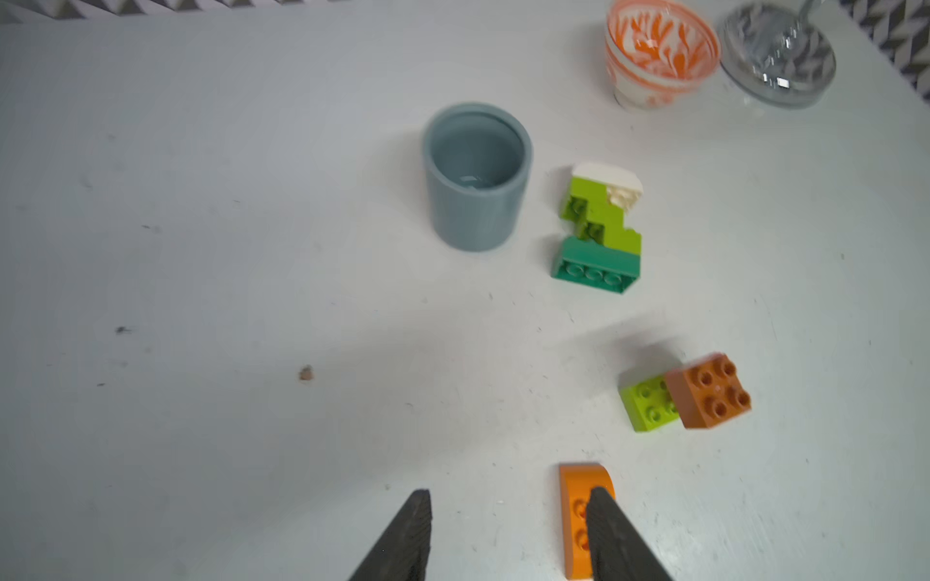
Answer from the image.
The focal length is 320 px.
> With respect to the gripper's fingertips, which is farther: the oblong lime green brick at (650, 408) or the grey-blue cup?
the grey-blue cup
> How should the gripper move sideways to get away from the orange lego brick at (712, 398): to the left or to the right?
left
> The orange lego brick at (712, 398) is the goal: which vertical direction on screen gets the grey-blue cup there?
down
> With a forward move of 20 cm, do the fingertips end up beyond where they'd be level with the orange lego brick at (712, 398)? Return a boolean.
true
